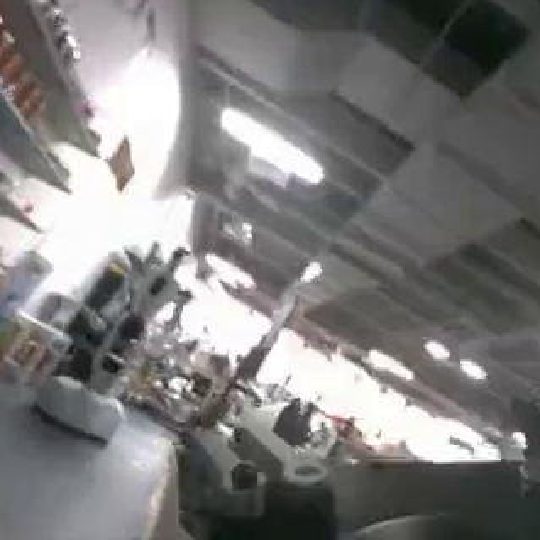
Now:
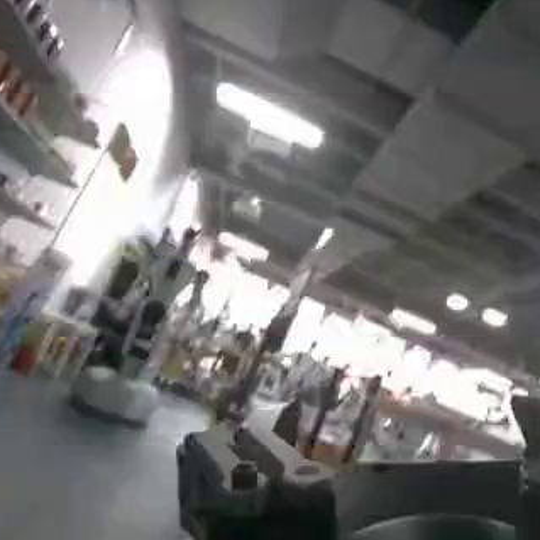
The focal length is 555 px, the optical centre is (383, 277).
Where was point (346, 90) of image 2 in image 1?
[350, 131]
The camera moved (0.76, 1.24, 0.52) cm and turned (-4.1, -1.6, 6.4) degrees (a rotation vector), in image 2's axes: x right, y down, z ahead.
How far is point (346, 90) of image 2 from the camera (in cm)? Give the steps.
In image 1: (350, 131)
Lens distortion: small
Corrected for the turn = (350, 131) rotated by (4.1, 1.6, -6.4) degrees = (346, 92)
Shift in y = 92 - 90 = 2 px, too small to triangulate
Depth: about 504.7 cm
